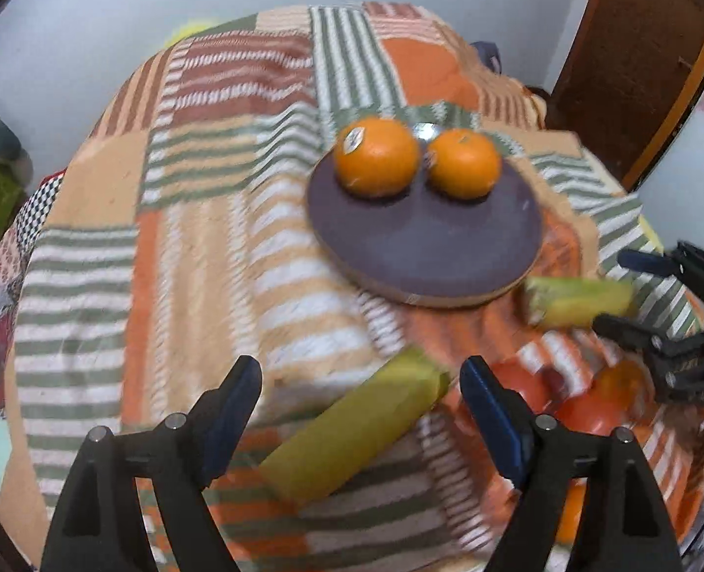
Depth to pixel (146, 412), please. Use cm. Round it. around 15 centimeters
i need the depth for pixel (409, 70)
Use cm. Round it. around 32 centimeters
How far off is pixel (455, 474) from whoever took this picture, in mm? around 135 millimeters
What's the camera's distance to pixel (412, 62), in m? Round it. around 0.33 meters
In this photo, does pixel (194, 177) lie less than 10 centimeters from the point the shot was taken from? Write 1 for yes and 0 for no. 0
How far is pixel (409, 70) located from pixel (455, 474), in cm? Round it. around 43 centimeters
